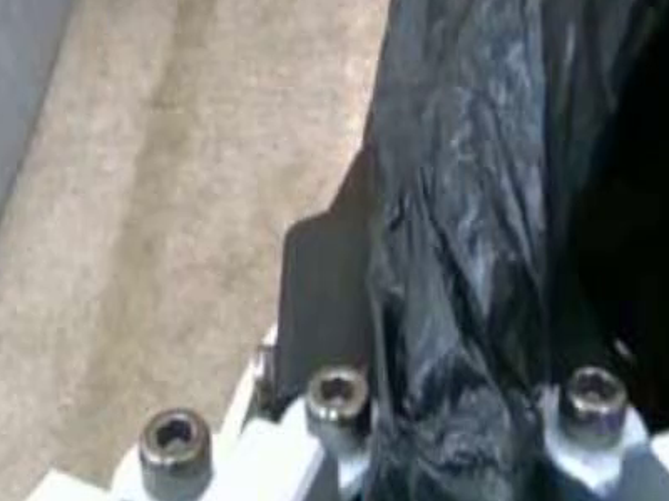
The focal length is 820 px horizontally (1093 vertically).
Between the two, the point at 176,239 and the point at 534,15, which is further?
the point at 176,239

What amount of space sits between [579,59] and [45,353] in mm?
609

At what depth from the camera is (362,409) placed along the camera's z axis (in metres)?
0.10

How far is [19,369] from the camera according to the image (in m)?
0.64

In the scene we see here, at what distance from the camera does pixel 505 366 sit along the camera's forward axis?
93mm

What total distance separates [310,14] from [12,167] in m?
0.31

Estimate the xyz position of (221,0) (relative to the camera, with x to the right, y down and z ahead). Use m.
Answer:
(-0.119, -0.199, 0.860)

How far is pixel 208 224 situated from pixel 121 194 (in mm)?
94

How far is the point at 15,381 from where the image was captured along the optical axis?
638mm

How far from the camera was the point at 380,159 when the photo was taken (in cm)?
10.8

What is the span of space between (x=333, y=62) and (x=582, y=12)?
2.235 ft

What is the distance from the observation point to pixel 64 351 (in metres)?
0.65

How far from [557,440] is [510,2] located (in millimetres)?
41

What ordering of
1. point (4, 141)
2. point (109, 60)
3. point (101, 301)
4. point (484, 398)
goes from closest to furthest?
point (484, 398) → point (101, 301) → point (4, 141) → point (109, 60)

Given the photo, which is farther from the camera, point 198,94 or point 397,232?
point 198,94

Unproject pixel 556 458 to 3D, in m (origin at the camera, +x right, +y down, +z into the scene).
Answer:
(0.025, 0.018, 0.093)

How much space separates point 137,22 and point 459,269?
82.1 centimetres

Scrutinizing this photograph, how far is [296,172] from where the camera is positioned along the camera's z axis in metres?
0.70

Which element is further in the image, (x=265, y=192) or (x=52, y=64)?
(x=52, y=64)

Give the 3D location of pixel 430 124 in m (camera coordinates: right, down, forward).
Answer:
(0.012, -0.012, 0.102)

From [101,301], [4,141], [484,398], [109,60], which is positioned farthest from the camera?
[109,60]

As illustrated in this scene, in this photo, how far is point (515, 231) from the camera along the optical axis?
9.5cm

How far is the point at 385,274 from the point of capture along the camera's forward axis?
100mm
